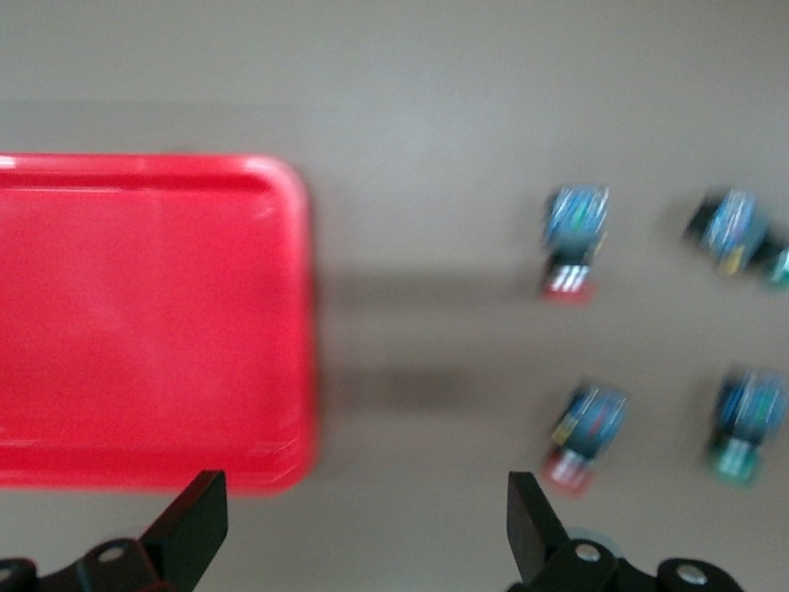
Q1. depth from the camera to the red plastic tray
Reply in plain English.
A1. The red plastic tray sits about 380 millimeters away.

